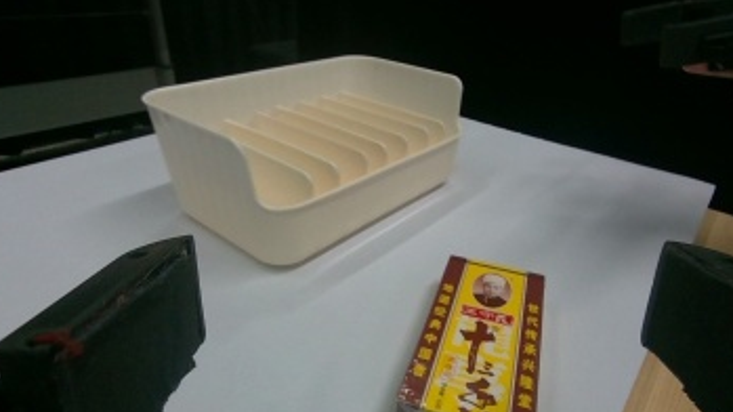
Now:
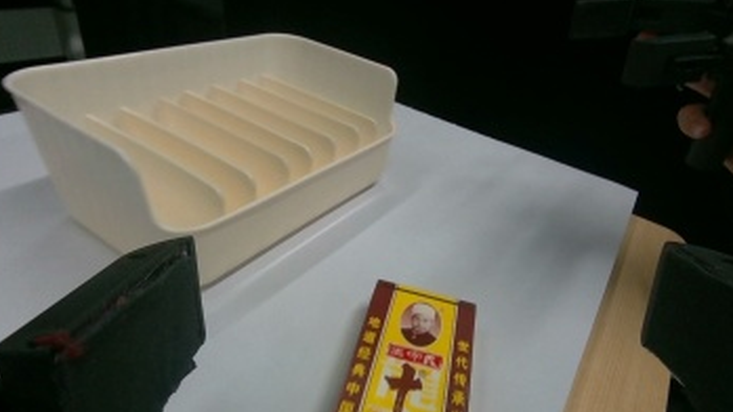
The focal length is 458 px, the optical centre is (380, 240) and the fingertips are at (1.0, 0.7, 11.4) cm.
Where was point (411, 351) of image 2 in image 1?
[483, 311]
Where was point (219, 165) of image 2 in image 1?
[308, 158]
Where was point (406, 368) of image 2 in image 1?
[479, 324]
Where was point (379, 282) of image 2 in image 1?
[451, 257]
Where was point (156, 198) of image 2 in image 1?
[259, 182]
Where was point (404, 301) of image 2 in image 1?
[475, 272]
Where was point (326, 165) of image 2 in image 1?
[400, 159]
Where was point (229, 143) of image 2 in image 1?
[315, 143]
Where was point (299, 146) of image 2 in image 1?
[376, 143]
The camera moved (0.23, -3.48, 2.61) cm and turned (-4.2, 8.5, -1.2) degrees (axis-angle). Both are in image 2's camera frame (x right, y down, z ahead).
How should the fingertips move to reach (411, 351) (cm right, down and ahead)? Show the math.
Same point in image 1: (483, 311)
Lens distortion: small
Corrected for the turn = (483, 311) rotated by (4.2, -8.5, 1.2) degrees = (412, 277)
Disparity in y = 277 - 351 = -74 px
Pixels from centre = 277 - 240 = 37 px
Depth = (focal length × move down - pixels from centre × move ahead) / disparity = (458 × (-3.48) - 37 × 2.61) / (-74) = (-1593.84 - 96.57) / (-74) = -1690.41 / (-74) = 22.8 cm
Right of the camera = (x - centre x) × depth / focal length = (411 - 380) × 22.8 / 458 = 1.5 cm
Down from the camera = (y - centre y) × depth / focal length = (351 - 240) × 22.8 / 458 = 5.5 cm
Offset = (right, down, depth) - fingertips = (1.5, 5.5, 22.8) - (1.0, 0.7, 11.4) = (0.5, 4.8, 11.4) cm
Would the fingertips close on that exact spot? no
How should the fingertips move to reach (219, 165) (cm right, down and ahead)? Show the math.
Same point in image 1: (308, 158)
Lens distortion: small
Corrected for the turn = (308, 158) rotated by (4.2, -8.5, 1.2) degrees = (237, 117)
Disparity in y = 117 - 165 = -48 px
Pixels from centre = 117 - 240 = -123 px
Depth = (focal length × move down - pixels from centre × move ahead) / disparity = (458 × (-3.48) - (-123) × 2.61) / (-48) = (-1593.84 - (-321.03)) / (-48) = -1272.81 / (-48) = 26.5 cm
Right of the camera = (x - centre x) × depth / focal length = (219 - 380) × 26.5 / 458 = -9.3 cm
Down from the camera = (y - centre y) × depth / focal length = (165 - 240) × 26.5 / 458 = -4.3 cm
Offset = (right, down, depth) - fingertips = (-9.3, -4.3, 26.5) - (1.0, 0.7, 11.4) = (-10.3, -5.0, 15.1) cm
Would the fingertips close on that exact spot? no
